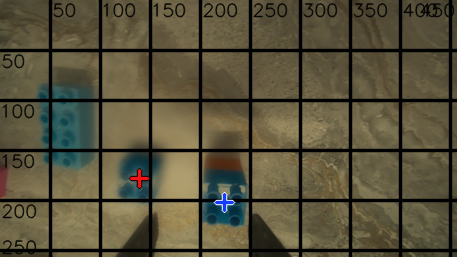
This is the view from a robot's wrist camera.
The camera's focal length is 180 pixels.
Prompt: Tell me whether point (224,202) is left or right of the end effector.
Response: right

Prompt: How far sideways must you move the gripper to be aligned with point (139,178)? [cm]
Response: left: 5.3 centimeters

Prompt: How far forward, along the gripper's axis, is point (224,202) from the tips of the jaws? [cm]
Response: 2.9 centimeters

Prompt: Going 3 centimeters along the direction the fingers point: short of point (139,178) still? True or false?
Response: true

